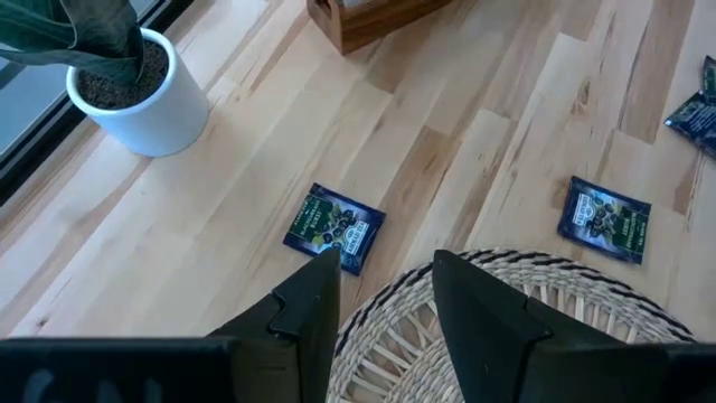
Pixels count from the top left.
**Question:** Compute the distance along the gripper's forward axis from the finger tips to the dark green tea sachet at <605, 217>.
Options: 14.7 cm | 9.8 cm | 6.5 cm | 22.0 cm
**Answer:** 22.0 cm

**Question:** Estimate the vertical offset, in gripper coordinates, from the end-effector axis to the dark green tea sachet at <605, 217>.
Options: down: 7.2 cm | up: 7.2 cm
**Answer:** down: 7.2 cm

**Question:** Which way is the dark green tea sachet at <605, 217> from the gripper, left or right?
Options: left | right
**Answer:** right

